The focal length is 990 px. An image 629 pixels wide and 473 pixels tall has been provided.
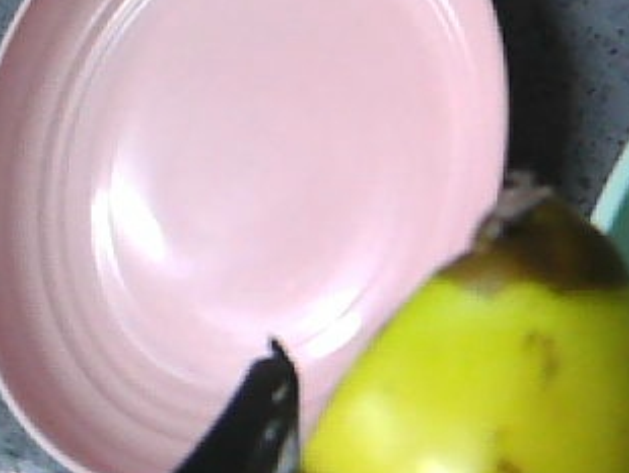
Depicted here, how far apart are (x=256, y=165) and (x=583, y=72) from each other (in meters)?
0.10

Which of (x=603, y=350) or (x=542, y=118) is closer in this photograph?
(x=603, y=350)

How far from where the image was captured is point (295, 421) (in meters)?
0.10

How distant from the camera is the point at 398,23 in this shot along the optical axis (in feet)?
0.92

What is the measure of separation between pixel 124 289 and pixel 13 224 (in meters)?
0.05

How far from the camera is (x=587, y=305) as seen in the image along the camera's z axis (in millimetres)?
85

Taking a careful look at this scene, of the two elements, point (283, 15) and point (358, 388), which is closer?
point (358, 388)

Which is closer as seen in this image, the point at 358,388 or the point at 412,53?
the point at 358,388

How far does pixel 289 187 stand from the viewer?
298mm

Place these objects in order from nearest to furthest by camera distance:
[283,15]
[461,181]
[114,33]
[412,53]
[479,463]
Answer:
1. [479,463]
2. [461,181]
3. [412,53]
4. [283,15]
5. [114,33]

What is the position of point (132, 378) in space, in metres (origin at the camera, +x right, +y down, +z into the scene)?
(-0.054, 0.042, 0.315)

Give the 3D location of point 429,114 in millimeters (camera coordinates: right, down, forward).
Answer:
(31, -33, 270)

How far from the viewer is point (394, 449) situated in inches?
3.21

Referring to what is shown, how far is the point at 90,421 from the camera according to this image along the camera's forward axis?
1.018 ft

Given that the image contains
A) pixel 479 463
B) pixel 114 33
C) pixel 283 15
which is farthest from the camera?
pixel 114 33

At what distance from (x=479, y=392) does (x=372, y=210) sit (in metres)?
0.20

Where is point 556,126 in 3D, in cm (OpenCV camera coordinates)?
(6.4, -2.9, 25.6)

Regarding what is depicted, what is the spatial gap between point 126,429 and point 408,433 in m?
0.24

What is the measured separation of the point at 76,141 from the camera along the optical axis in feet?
1.14

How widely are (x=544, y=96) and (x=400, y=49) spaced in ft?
0.15

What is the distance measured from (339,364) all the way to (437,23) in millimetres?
97

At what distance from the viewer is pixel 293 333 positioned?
0.29m

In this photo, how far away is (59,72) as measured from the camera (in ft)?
1.14
